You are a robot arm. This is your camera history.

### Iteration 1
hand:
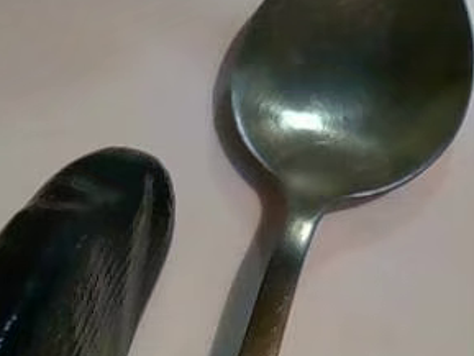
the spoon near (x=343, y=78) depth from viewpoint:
11.9 cm
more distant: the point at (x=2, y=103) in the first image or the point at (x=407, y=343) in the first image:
The point at (x=2, y=103) in the first image

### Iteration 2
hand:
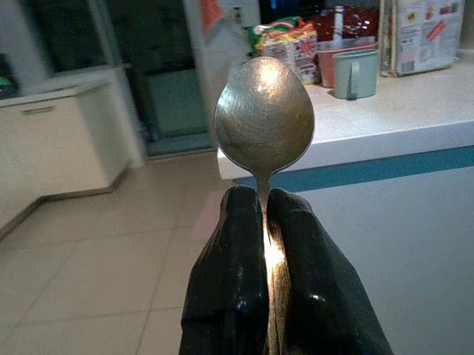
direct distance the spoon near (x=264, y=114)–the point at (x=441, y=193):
41.2 cm
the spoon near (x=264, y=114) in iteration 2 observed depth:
11.9 cm
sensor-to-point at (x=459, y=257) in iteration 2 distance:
47.6 cm

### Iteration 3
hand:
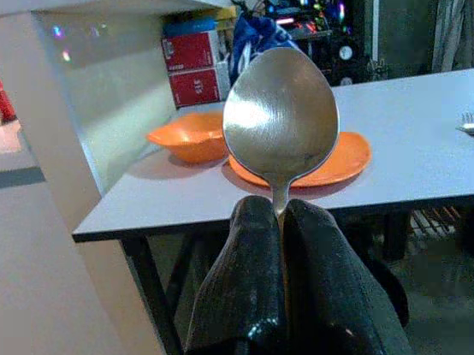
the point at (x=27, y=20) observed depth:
51.9 cm
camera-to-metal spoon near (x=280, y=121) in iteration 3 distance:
12.6 cm
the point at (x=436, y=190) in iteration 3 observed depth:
41.4 cm
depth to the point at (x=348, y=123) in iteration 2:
43.3 cm
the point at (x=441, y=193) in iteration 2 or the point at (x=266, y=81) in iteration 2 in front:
The point at (x=266, y=81) in iteration 2
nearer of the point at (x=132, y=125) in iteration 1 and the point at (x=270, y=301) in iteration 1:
The point at (x=270, y=301) in iteration 1
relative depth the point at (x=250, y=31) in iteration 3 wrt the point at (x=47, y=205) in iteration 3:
41.1 cm
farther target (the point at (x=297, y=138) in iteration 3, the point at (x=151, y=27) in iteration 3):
The point at (x=151, y=27) in iteration 3
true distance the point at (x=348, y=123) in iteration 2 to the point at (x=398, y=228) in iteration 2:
17.4 cm
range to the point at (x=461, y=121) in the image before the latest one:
37.6 cm
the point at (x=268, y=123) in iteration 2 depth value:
11.9 cm
